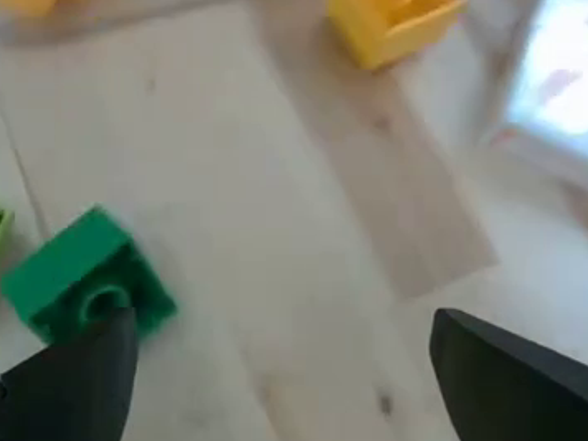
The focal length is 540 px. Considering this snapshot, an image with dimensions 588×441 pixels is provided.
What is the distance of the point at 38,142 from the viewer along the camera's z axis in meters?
0.16

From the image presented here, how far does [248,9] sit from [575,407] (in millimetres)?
170

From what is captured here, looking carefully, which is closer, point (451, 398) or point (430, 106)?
point (451, 398)

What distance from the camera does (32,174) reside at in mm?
160

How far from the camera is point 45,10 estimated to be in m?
0.17

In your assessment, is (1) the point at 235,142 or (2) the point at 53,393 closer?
(2) the point at 53,393

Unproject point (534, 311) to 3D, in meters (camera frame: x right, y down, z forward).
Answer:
(0.076, 0.029, 0.177)

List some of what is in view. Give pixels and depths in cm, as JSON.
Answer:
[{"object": "dark green brick", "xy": [88, 275], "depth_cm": 13.1}]

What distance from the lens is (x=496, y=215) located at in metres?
0.19

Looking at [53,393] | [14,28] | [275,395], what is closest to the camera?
[53,393]

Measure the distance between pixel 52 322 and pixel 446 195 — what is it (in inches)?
5.11

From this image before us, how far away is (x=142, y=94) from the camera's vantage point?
0.18 m

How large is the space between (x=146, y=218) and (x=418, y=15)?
11.5 cm

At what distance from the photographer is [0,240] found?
0.493ft

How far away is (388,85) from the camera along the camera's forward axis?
19.7cm

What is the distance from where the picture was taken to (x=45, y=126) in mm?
166

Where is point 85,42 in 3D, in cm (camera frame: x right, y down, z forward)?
(-7.2, -6.1, 17.9)

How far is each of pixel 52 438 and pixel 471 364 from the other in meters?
0.07
